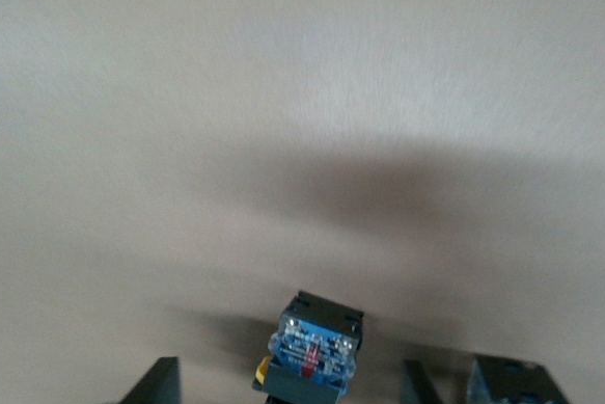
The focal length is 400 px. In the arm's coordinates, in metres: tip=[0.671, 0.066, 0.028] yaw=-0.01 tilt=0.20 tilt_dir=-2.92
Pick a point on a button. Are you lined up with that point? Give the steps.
Button: pixel (308, 376)
Spot straight below the gripper: (295, 369)
Gap right in the image ≈ 0.006 m
Gap up in the image ≈ -0.002 m
Image right, in the arm's axes = (cos(yaw), sin(yaw)) = (cos(-0.01), sin(-0.01)) = (1.000, -0.010)
Image up, in the arm's axes = (-sin(yaw), cos(yaw)) = (0.010, 1.000)
Move = gap right × image right + gap up × image up = 0.006 × (1.000, -0.010) + (-0.002) × (0.010, 1.000) = (0.006, -0.002) m
Target = tip + move = (0.671, 0.066) + (0.006, -0.002) = (0.677, 0.064) m
Length of the move = √(0.006² + (-0.002)²) = 0.006 m
Lined up (within 0.02 m)? 0.006 < 0.02, so yes
